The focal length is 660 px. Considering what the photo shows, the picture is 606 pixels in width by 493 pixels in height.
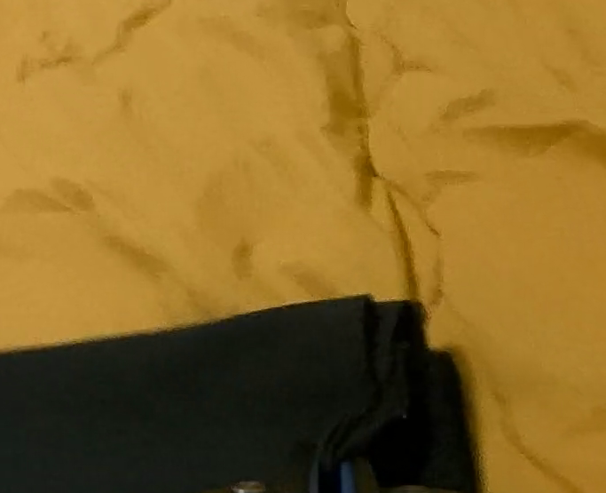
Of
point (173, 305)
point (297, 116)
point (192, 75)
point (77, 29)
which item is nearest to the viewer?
point (173, 305)

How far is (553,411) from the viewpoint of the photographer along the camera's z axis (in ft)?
0.515

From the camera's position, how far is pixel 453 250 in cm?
20.1

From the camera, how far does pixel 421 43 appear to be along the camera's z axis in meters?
0.276

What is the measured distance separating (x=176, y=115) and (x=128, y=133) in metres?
0.027

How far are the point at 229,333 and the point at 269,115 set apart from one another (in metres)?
0.125

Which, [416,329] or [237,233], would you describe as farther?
[237,233]

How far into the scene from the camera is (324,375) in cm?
16.3

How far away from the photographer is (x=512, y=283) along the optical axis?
18.5 centimetres

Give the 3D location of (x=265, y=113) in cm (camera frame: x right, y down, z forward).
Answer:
(-1.6, -5.6, 27.9)

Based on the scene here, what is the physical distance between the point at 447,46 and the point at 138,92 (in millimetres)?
161

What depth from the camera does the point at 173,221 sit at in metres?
0.256

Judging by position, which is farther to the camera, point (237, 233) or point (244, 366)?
point (237, 233)

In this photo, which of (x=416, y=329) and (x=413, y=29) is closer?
(x=416, y=329)

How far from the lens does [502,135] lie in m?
0.221

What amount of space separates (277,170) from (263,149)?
15mm

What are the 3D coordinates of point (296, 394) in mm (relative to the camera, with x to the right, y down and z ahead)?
(-2, 37, 164)

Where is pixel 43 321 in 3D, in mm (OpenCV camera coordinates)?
(-107, 29, 259)

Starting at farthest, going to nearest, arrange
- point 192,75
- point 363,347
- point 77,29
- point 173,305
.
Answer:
point 77,29
point 192,75
point 173,305
point 363,347

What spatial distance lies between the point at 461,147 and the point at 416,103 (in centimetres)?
3.3

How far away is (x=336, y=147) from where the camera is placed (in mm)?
250

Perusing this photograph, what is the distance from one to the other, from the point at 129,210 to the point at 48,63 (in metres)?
0.219

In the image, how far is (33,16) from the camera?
517 mm
